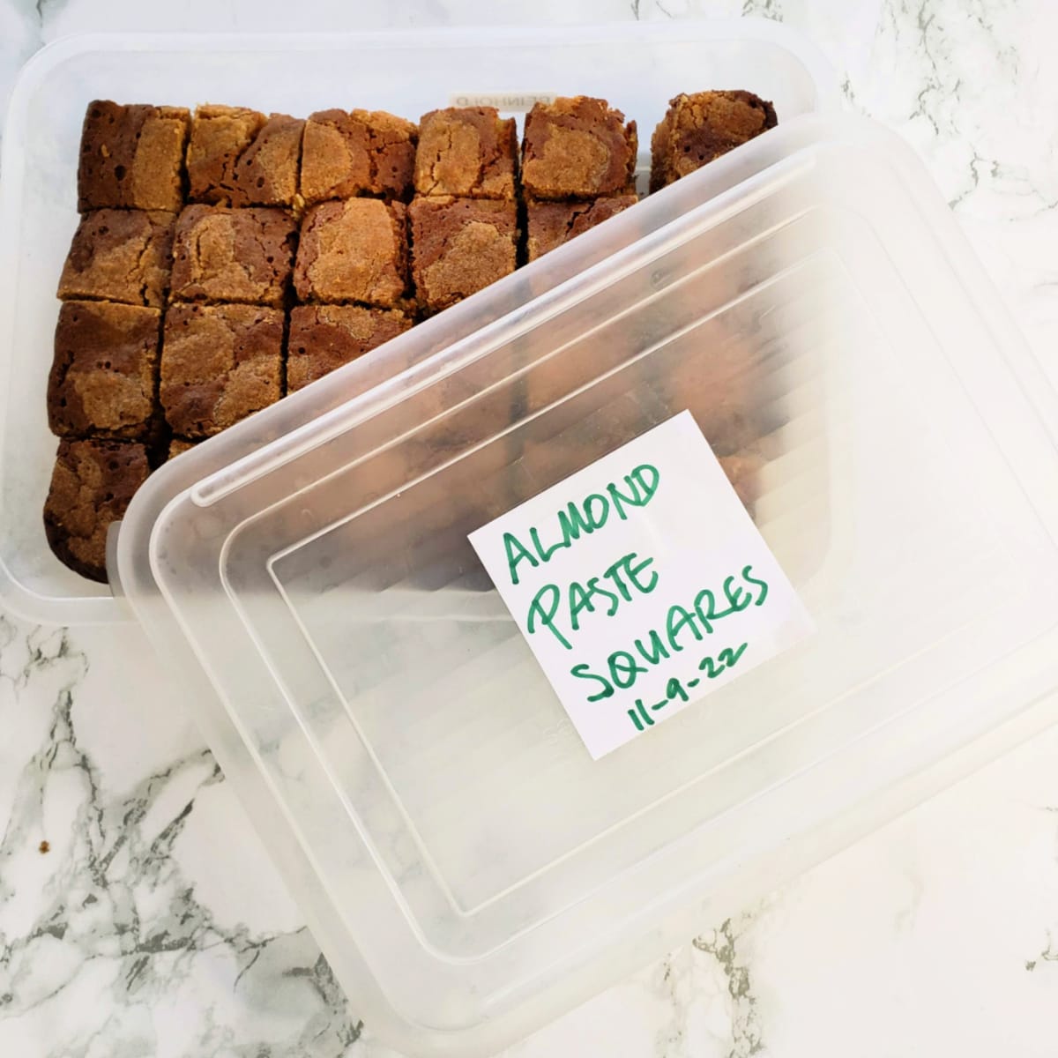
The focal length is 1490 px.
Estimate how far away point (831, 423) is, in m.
0.45
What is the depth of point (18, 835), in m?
0.50
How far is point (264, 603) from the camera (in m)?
0.45
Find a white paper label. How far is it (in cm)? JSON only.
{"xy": [641, 583], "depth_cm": 44.3}
